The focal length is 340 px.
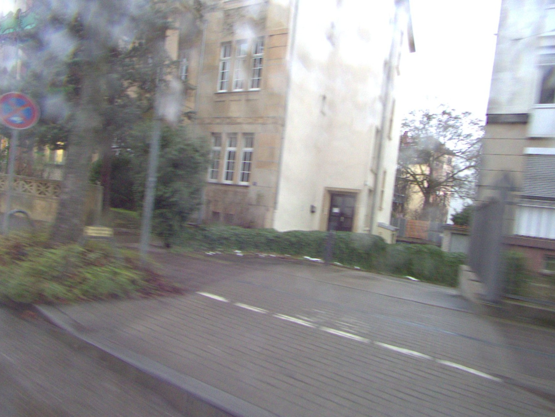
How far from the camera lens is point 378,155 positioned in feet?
68.7

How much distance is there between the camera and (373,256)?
1397 centimetres

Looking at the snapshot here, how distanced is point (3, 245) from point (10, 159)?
18.0 metres

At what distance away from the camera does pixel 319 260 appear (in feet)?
39.3

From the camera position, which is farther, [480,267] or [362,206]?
[362,206]

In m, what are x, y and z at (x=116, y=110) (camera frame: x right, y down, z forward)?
(-4.50, -2.63, 9.51)

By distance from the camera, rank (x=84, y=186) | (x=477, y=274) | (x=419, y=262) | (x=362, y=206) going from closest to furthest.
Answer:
1. (x=84, y=186)
2. (x=477, y=274)
3. (x=419, y=262)
4. (x=362, y=206)

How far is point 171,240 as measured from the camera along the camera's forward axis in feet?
28.9

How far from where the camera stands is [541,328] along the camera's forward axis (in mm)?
5470

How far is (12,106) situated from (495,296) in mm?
8815

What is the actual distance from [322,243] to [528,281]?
6.73 metres

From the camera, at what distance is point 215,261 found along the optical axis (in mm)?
7934

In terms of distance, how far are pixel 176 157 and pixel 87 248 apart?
11.8 feet

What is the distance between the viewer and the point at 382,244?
1428cm

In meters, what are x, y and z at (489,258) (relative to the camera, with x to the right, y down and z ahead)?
(4.21, 0.95, 6.88)

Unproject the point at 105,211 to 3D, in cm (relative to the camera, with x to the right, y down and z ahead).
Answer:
(-585, 8, 1152)

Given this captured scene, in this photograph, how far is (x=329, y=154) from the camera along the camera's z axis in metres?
19.7

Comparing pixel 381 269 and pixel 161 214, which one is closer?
pixel 161 214

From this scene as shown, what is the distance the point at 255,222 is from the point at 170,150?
700 centimetres

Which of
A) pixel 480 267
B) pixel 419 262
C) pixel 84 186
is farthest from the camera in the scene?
pixel 419 262

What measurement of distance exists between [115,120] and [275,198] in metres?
7.06

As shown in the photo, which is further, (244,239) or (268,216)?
(268,216)

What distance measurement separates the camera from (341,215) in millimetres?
19631
